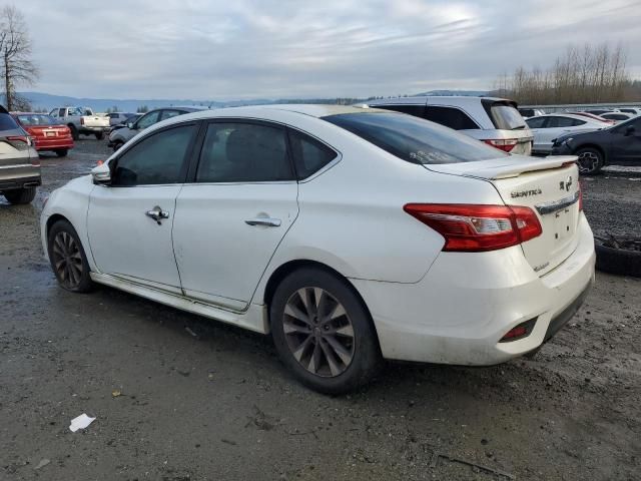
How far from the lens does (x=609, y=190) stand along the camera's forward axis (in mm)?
11273

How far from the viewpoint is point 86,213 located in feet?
15.0

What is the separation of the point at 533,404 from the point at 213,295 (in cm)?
205

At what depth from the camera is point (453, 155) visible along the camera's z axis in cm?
328

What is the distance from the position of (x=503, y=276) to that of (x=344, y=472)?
46.1 inches

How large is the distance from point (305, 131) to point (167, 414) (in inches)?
70.6

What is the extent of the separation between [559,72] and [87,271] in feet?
210

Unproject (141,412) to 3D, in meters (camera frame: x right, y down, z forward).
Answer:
(-0.99, 0.96, 3.05)

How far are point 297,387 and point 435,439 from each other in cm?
90

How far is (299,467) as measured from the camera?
8.44ft

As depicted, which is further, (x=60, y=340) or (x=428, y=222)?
(x=60, y=340)

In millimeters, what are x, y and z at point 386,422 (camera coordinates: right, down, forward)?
(350, 970, 2928)

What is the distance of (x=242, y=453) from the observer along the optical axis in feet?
8.79

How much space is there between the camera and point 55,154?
2211 cm

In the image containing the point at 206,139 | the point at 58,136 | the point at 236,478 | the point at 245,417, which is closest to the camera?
the point at 236,478

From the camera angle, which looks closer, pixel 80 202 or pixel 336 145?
pixel 336 145

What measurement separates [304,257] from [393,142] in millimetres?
845

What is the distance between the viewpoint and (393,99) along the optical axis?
32.6 ft

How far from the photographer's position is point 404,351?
2773mm

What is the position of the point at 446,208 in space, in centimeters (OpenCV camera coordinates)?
(60, -15, 262)

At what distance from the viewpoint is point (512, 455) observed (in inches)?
103

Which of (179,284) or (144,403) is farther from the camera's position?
(179,284)

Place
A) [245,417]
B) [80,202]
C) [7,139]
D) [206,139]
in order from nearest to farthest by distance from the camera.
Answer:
[245,417], [206,139], [80,202], [7,139]
